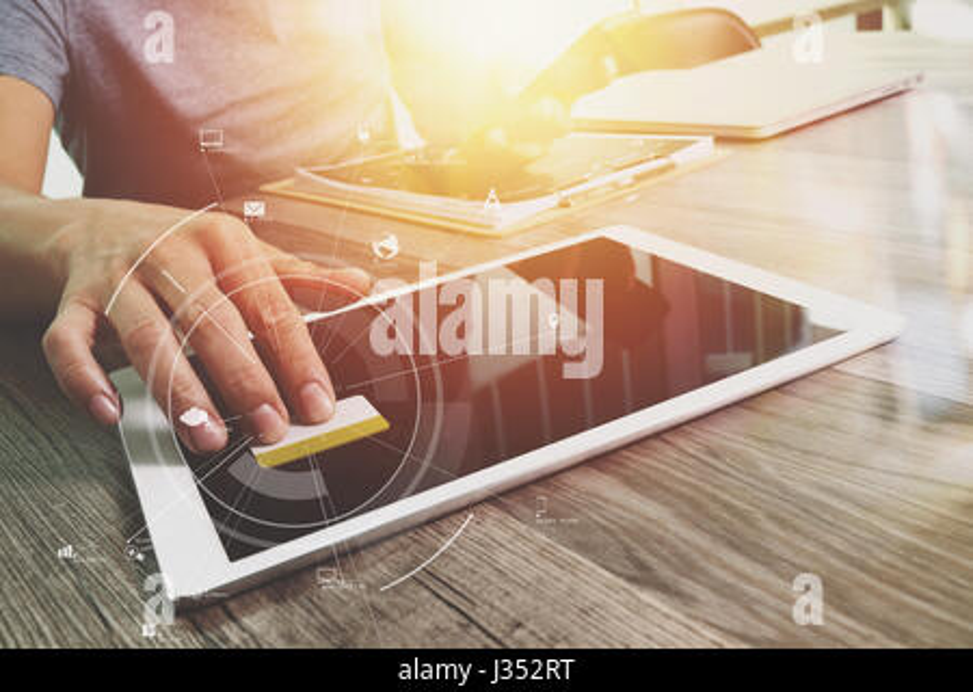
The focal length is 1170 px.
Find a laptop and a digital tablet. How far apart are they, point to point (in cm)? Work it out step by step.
Laptop: at (744, 91), depth ≈ 84.8 cm
Digital tablet: at (483, 396), depth ≈ 42.4 cm
Offset across the image ≈ 27.6 cm
Depth offset = 84.8 - 42.4 = 42.4 cm
Total distance = √(offset across the image² + depth offset²) = √(27.6² + 42.4²) = 50.6 cm
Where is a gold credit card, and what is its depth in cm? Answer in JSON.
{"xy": [325, 433], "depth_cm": 40.9}
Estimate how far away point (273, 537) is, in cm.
36.5
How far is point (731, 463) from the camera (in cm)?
38.2
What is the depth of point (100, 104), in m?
0.906
